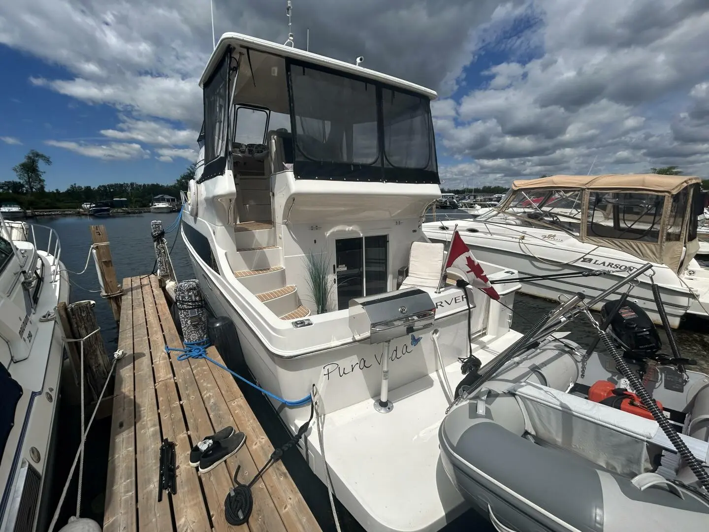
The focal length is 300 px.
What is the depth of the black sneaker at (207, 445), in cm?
223.6
